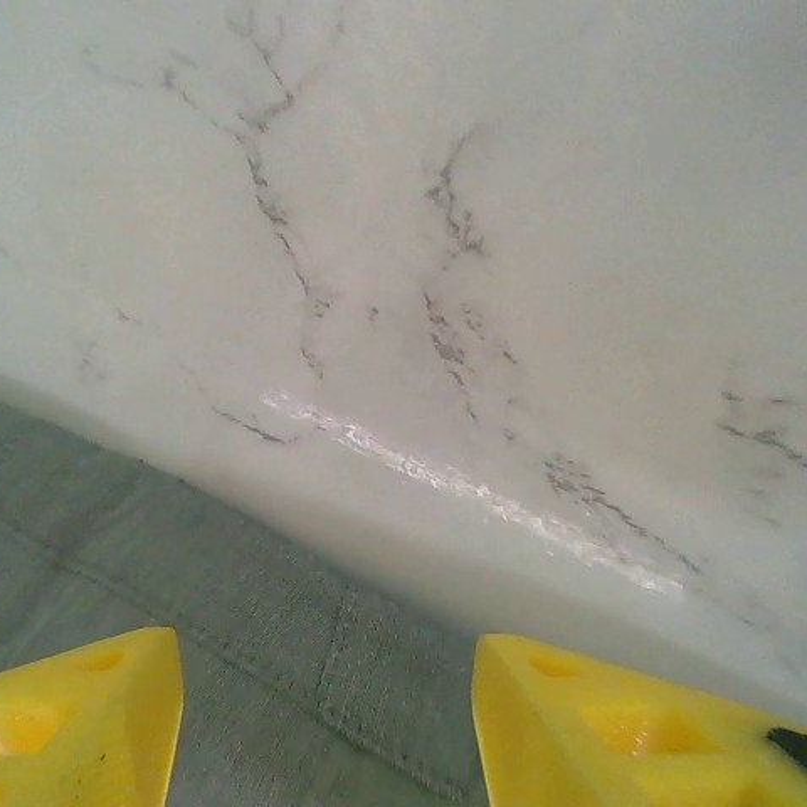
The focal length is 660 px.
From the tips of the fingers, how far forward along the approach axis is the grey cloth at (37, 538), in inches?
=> 2.4 inches
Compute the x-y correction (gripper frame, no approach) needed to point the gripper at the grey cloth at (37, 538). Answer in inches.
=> 2.8 inches to the left and 0.9 inches down
